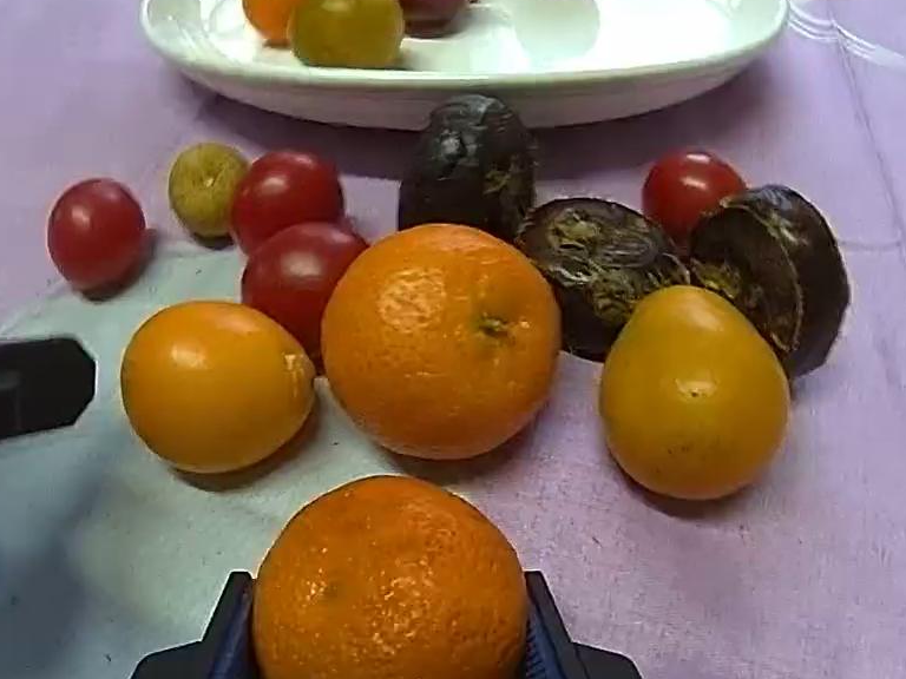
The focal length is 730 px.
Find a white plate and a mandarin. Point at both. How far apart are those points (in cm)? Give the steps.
White plate: at (676, 12), depth ≈ 25.6 cm
Mandarin: at (440, 331), depth ≈ 12.5 cm
Gap in the image plane ≈ 18.9 cm
Depth gap = 25.6 − 12.5 = 13.1 cm
Distance = √(gap in the image plane² + depth gap²) = √(18.9² + 13.1²) = 23.0 cm
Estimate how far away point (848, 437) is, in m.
0.141
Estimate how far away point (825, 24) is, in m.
0.252
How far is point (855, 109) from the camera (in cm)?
21.5
